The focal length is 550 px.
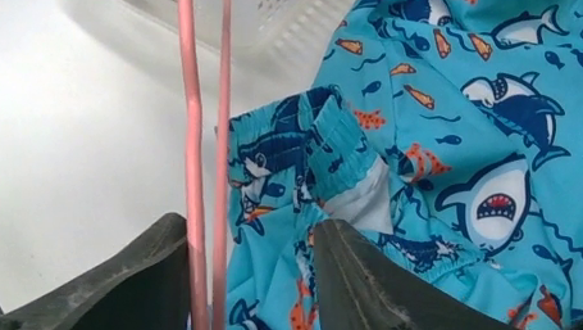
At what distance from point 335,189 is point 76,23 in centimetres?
35.1

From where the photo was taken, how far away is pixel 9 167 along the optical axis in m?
0.45

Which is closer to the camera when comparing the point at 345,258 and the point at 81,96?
the point at 345,258

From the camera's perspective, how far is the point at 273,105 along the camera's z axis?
13.05 inches

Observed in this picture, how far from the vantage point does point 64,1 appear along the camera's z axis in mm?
543

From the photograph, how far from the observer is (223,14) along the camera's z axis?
386 mm

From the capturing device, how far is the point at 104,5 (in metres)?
0.53

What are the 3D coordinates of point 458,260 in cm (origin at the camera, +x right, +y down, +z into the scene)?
(8.6, 4.9, 29.0)

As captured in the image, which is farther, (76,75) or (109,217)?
(76,75)

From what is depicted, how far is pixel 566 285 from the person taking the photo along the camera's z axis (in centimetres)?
30.2

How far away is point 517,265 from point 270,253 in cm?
13.8

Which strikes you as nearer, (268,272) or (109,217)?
(268,272)

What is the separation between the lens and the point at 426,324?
78 mm

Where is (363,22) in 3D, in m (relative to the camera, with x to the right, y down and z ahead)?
(0.052, -0.104, 0.406)

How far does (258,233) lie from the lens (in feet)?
1.04

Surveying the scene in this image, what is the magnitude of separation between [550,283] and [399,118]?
128mm

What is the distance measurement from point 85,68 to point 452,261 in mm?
361
